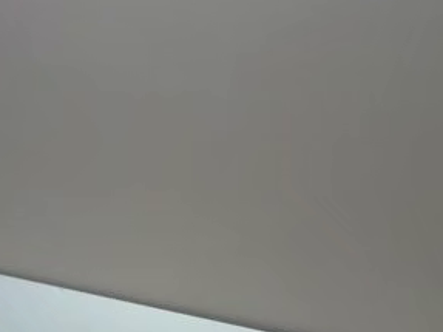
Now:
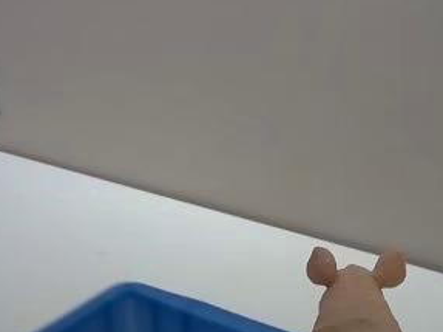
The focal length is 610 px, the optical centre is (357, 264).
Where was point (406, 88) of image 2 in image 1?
[349, 197]
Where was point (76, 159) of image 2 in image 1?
[68, 277]
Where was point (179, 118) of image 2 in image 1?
[155, 235]
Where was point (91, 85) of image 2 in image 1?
[77, 212]
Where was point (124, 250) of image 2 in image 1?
out of view
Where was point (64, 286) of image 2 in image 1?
out of view
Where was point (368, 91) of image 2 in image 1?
[316, 202]
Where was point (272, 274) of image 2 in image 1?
out of view
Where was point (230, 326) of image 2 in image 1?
out of view
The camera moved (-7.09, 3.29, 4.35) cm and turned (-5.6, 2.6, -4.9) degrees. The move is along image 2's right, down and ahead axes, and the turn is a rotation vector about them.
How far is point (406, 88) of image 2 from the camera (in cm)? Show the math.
In image 1: (349, 197)
Lens distortion: small
With the camera's turn undone = (349, 197) rotated by (5.6, -2.6, 4.9) degrees = (329, 134)
Parallax in x = 329 − 406 = -77 px
Pixels from centre = 329 − 357 = -28 px
Depth = (focal length × move right − pixels from centre × move ahead) / parallax = (610 × (-7.09) − (-28) × 4.35) / (-77) = (-4324.9 − (-121.8)) / (-77) = -4203.1 / (-77) = 54.6 cm
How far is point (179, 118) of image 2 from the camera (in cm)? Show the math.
In image 1: (155, 235)
Lens distortion: small
With the camera's turn undone = (155, 235) rotated by (5.6, -2.6, 4.9) degrees = (127, 155)
Parallax in x = 127 − 179 = -52 px
Pixels from centre = 127 − 357 = -230 px
Depth = (focal length × move right − pixels from centre × move ahead) / parallax = (610 × (-7.09) − (-230) × 4.35) / (-52) = (-4324.9 − (-1000.5)) / (-52) = -3324.4 / (-52) = 63.9 cm
